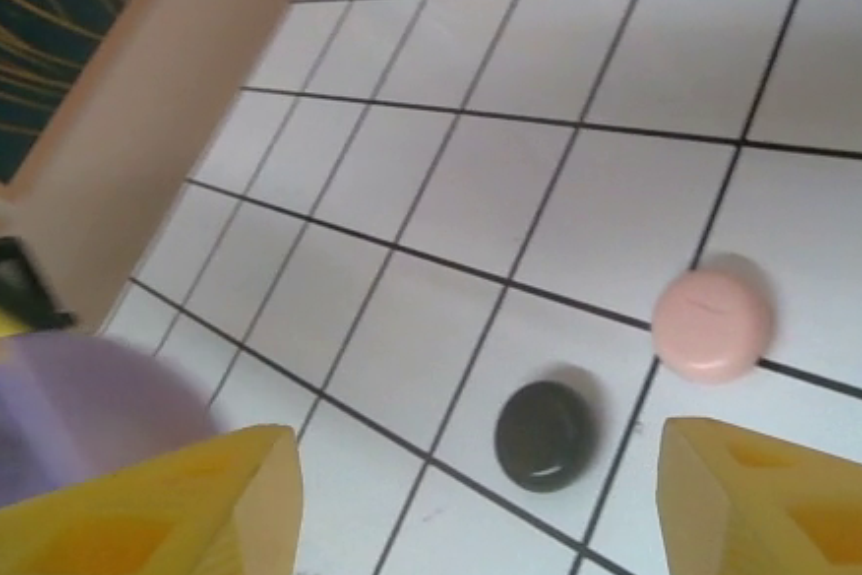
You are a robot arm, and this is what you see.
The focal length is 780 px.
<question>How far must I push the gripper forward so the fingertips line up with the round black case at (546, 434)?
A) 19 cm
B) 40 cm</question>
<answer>A</answer>
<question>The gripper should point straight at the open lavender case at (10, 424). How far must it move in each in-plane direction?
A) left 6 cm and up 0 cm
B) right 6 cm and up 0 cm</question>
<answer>A</answer>
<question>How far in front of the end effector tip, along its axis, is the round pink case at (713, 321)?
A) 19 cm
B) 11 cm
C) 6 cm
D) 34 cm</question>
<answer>A</answer>
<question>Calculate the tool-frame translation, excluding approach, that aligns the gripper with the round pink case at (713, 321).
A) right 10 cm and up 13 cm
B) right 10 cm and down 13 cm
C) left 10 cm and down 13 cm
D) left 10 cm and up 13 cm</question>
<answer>B</answer>
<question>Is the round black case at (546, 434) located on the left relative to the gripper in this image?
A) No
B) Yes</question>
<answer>A</answer>
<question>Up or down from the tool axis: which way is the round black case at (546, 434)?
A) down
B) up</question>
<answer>A</answer>
